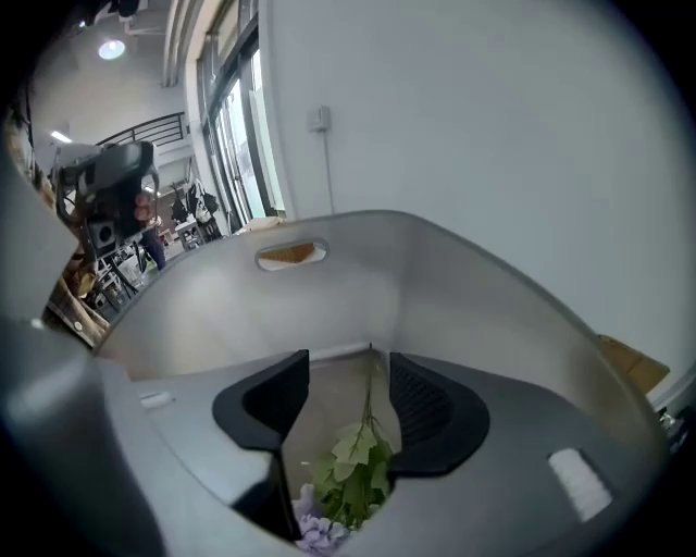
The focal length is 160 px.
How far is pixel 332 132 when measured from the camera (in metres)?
0.467

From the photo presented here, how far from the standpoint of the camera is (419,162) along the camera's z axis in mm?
366

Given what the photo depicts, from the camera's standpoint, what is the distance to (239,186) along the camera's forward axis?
1932 millimetres

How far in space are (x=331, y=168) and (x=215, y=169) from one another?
12.647 ft

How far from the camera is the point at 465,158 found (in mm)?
289

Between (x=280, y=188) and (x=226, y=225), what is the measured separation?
3.702m

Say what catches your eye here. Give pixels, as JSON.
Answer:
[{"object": "flowers", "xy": [353, 479]}]

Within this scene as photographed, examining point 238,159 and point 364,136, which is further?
point 238,159

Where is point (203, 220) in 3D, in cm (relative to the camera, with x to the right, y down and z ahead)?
(-305.8, -114.1, 271.2)

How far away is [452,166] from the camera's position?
319 mm

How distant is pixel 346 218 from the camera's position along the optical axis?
0.162 m

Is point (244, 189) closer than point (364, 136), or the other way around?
point (364, 136)

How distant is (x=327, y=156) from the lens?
0.534m

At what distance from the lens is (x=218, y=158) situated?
6.770 feet

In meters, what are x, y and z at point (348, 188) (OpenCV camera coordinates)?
(-0.002, -0.310, 0.556)

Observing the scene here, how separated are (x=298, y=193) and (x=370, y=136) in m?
0.458

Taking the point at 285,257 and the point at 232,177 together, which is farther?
the point at 232,177

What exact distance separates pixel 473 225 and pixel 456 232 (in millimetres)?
50
